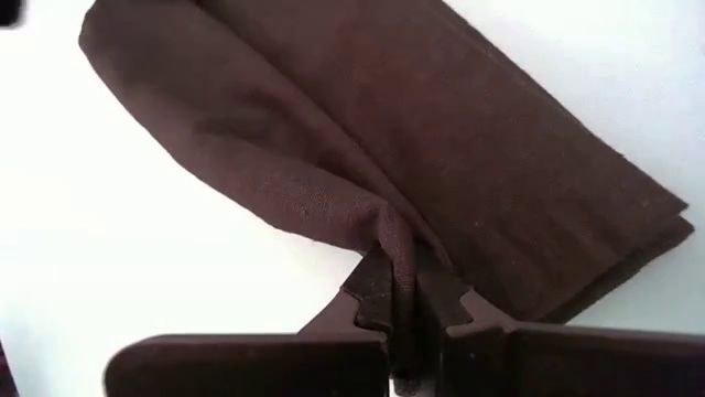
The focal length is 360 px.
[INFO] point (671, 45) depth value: 10.1 cm.
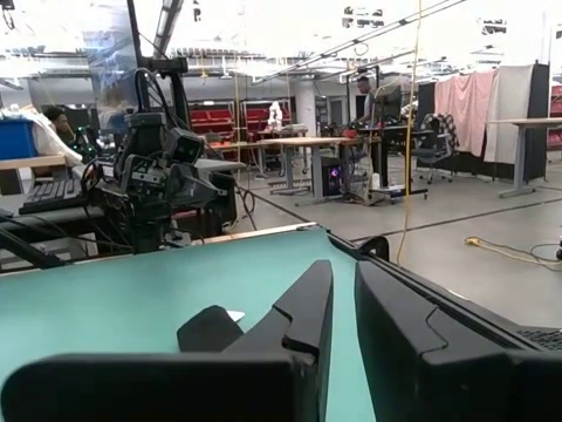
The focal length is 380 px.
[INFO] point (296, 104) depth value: 551.9 cm.
